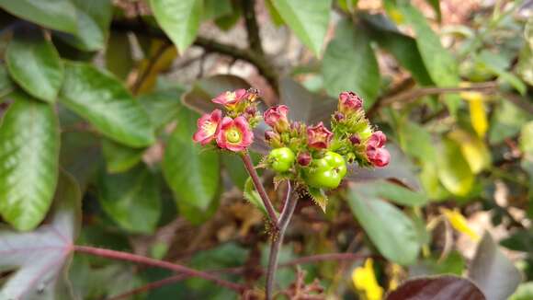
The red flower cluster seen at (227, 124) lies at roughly 20 cm from the camera.
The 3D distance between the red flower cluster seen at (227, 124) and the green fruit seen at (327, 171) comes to 3 cm.
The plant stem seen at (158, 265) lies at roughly 28 cm from the camera.
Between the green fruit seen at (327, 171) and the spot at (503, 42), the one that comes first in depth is the green fruit seen at (327, 171).
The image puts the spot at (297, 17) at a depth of 27 cm.
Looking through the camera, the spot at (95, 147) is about 36 cm away.
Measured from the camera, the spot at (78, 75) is 29 cm away.
